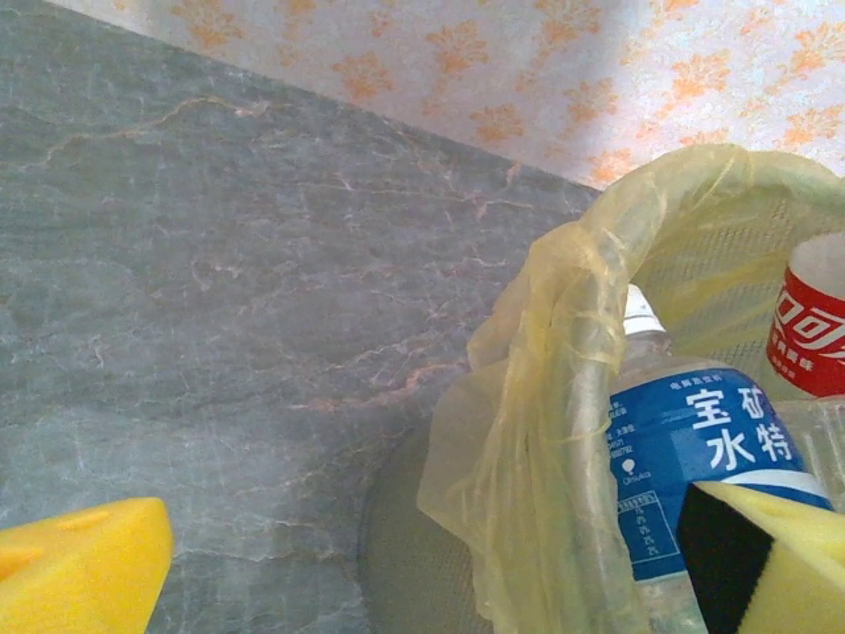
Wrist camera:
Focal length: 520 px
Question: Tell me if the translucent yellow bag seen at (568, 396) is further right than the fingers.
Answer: yes

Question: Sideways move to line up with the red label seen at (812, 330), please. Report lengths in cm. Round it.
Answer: Just about 15 centimeters right.

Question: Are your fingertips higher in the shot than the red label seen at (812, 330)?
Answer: No.

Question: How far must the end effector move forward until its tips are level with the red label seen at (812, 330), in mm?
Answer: About 106 millimeters along the axis.

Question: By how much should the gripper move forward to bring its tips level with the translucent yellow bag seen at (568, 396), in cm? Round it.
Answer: 4 centimeters.

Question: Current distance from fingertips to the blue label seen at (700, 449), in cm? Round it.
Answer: approx 8 centimeters

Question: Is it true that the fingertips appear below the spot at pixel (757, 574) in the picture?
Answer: No.

